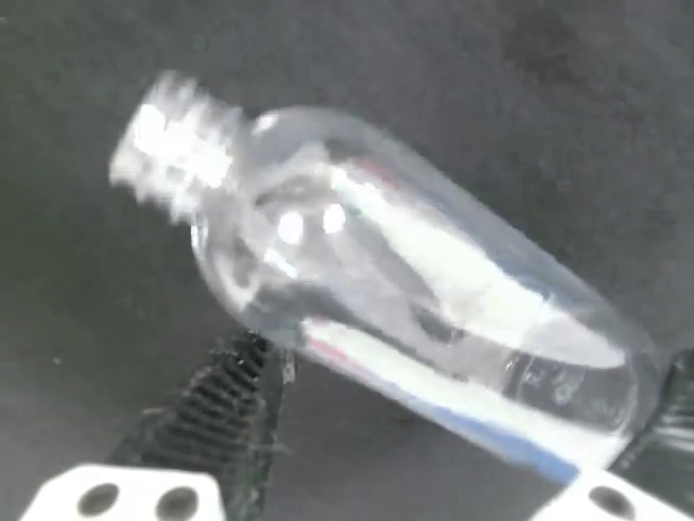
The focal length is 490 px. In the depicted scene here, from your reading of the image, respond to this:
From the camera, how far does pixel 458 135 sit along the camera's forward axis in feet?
0.33

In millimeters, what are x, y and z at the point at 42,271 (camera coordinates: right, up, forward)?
(-67, -4, 112)

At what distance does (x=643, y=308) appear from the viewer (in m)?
0.13

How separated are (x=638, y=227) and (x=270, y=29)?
0.309ft

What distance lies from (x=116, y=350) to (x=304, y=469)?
0.230 feet

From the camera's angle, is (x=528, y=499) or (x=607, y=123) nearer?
(x=607, y=123)

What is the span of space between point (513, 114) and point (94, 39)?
8.0 cm

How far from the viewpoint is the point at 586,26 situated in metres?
0.09

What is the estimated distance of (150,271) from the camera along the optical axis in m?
0.12

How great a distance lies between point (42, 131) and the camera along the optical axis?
9.6cm

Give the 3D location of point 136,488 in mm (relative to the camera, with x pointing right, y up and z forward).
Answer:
(-34, -39, 83)

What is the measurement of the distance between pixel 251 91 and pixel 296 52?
1.1 cm

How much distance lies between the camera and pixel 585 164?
4.24 inches

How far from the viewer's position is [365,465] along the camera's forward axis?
0.520ft

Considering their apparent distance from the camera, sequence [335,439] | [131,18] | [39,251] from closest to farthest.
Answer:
[131,18]
[39,251]
[335,439]

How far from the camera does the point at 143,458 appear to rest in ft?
0.30
